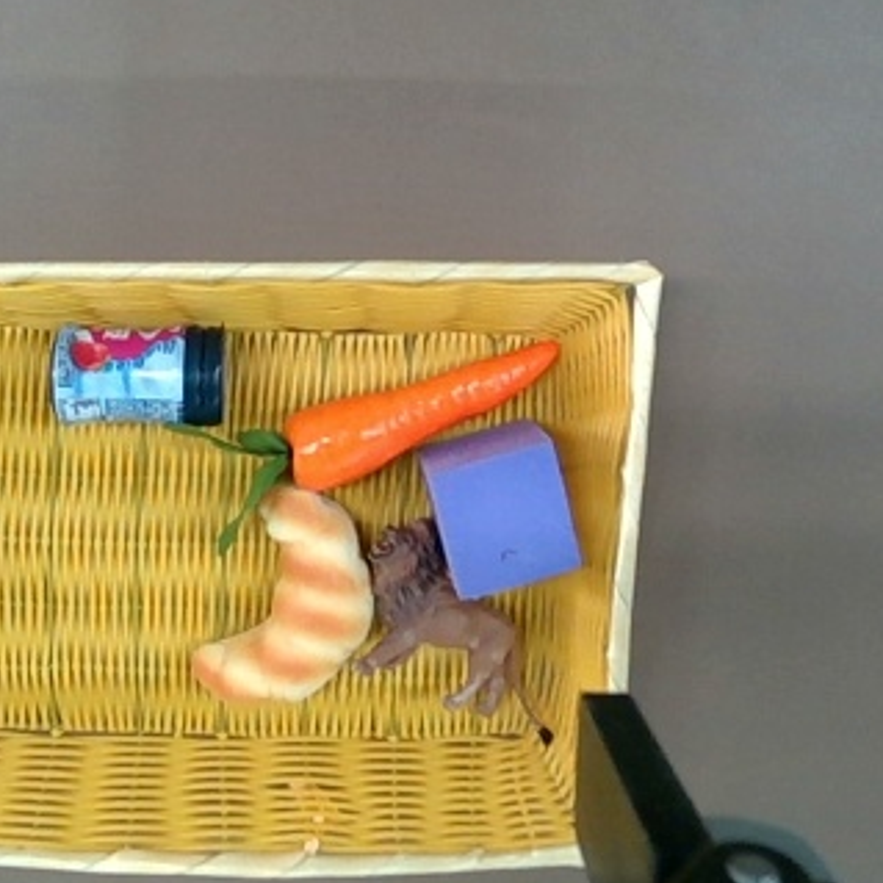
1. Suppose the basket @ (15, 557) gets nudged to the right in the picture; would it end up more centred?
Yes
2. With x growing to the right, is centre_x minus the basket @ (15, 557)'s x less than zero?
No
